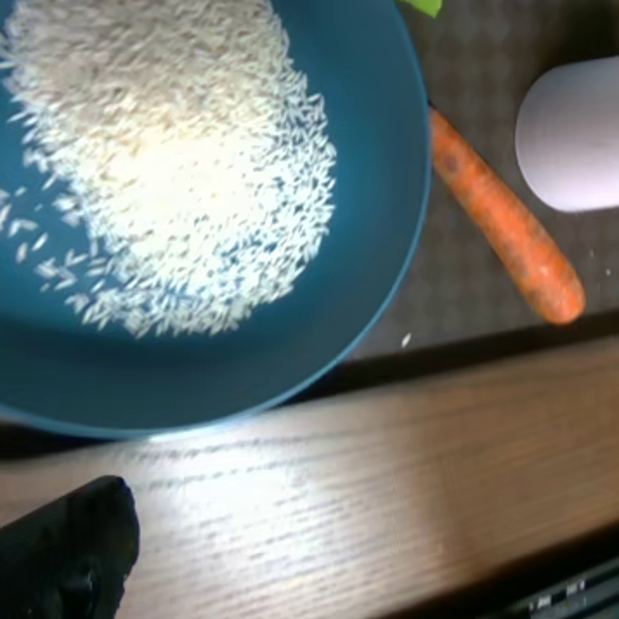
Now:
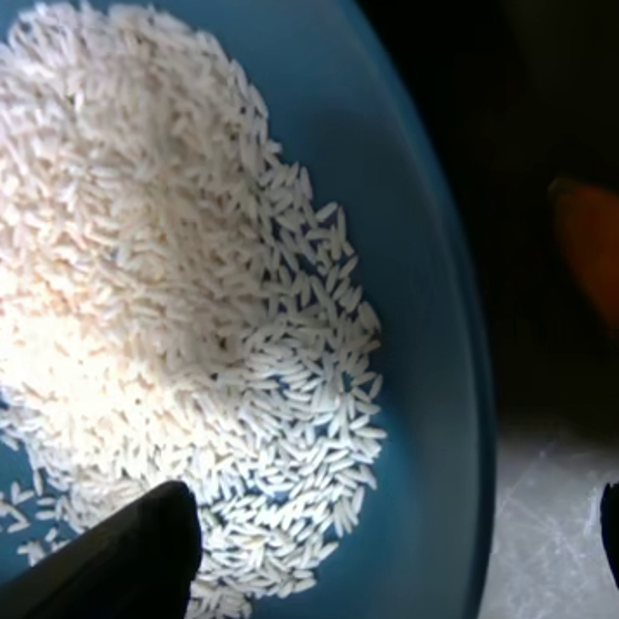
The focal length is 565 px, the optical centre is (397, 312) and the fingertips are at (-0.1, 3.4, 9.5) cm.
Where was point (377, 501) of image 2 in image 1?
[330, 240]
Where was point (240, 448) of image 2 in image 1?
[253, 216]
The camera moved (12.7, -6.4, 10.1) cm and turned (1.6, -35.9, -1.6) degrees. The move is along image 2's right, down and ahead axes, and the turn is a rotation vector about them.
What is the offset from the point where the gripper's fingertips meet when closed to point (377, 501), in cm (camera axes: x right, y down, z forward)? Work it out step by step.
Same point in image 1: (330, 240)
Lens distortion: small
With the camera's turn undone = (330, 240) rotated by (-1.6, 35.9, 1.6) degrees = (714, 251)
Disparity in x = 714 − 377 = 337 px
Pixels from centre = 714 − 397 = 317 px
Depth = (focal length × move right − pixels from centre × move ahead) ÷ disparity = (565 × 12.7 − 317 × 10.1) ÷ 337 = (7175.5 − 3201.7) ÷ 337 = 3973.8 ÷ 337 = 11.8 cm
Right of the camera = (x − centre x) × depth ÷ focal length = (377 − 397) × 11.8 ÷ 565 = -0.4 cm
Down from the camera = (y − centre y) × depth ÷ focal length = (501 − 312) × 11.8 ÷ 565 = 3.9 cm
From the fingertips = (right, down, depth) − fingertips = (-0.4, 3.9, 11.8) − (-0.1, 3.4, 9.5) = (-0.3, 0.5, 2.3) cm
Would closing now pinch that exact spot? no
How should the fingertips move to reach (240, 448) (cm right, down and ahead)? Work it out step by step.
Same point in image 1: (253, 216)
Lens distortion: small
With the camera's turn undone = (253, 216) rotated by (-1.6, 35.9, 1.6) degrees = (623, 230)
Disparity in x = 623 − 240 = 383 px
Pixels from centre = 623 − 397 = 226 px
Depth = (focal length × move right − pixels from centre × move ahead) ÷ disparity = (565 × 12.7 − 226 × 10.1) ÷ 383 = (7175.5 − 2282.6) ÷ 383 = 4892.9 ÷ 383 = 12.8 cm
Right of the camera = (x − centre x) × depth ÷ focal length = (240 − 397) × 12.8 ÷ 565 = -3.6 cm
Down from the camera = (y − centre y) × depth ÷ focal length = (448 − 312) × 12.8 ÷ 565 = 3.1 cm
From the fingertips = (right, down, depth) − fingertips = (-3.6, 3.1, 12.8) − (-0.1, 3.4, 9.5) = (-3.5, -0.3, 3.3) cm
Would closing now pinch that exact spot? no
